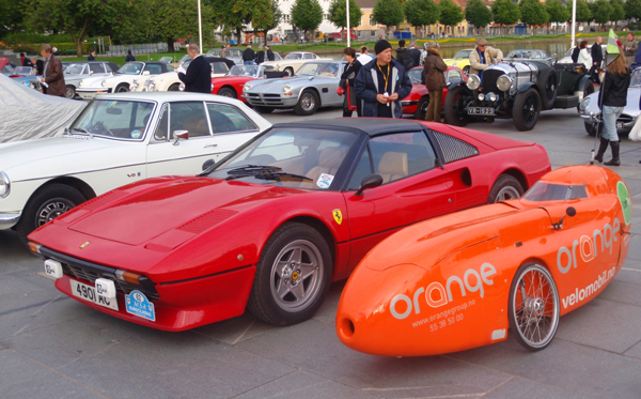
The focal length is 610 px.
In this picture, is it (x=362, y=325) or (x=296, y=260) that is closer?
(x=362, y=325)

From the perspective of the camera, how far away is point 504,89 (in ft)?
42.3

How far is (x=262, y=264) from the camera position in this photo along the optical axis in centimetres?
379

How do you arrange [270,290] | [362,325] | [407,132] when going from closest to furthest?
[362,325] → [270,290] → [407,132]

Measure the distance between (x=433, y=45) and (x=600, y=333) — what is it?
10392 millimetres

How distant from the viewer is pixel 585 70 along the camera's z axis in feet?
51.8

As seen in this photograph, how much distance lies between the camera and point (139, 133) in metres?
6.54

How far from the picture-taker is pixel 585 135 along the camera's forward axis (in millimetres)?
12562

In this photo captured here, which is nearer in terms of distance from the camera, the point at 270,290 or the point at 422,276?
the point at 422,276

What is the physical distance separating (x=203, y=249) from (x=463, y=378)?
1.63 m

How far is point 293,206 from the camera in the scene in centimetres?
402

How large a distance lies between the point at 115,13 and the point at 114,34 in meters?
3.40

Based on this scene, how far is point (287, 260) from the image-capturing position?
402 centimetres

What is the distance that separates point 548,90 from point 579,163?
471cm

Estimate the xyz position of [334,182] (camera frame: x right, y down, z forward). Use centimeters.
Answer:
(11, -12, 443)

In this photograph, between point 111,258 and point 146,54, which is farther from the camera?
point 146,54

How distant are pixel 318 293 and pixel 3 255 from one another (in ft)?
11.6

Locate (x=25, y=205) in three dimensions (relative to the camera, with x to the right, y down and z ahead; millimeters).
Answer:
(-2724, 59, 5598)

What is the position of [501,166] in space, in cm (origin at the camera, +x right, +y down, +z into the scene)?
(163, -30, 548)

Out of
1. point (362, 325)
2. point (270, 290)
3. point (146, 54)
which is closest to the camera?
point (362, 325)

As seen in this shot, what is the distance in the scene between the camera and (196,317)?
363 centimetres

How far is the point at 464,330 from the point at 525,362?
515 millimetres

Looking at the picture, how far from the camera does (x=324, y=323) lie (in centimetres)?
411
